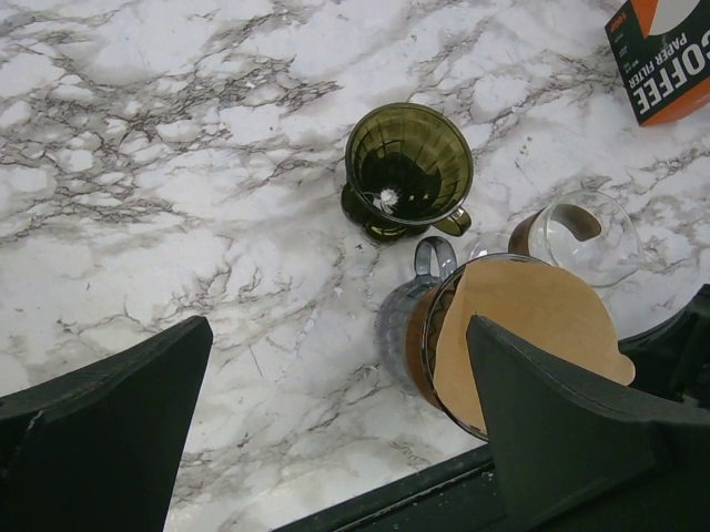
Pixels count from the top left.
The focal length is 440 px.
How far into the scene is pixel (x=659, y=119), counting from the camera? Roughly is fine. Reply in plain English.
Its depth is about 19 inches.

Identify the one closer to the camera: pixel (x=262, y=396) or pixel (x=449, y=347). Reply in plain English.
Pixel (x=449, y=347) is closest.

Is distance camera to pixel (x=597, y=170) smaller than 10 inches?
No.

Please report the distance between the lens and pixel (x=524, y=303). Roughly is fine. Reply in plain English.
9 inches, roughly.

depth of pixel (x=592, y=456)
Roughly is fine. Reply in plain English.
3 inches.

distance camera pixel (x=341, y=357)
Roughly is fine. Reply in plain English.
16 inches.

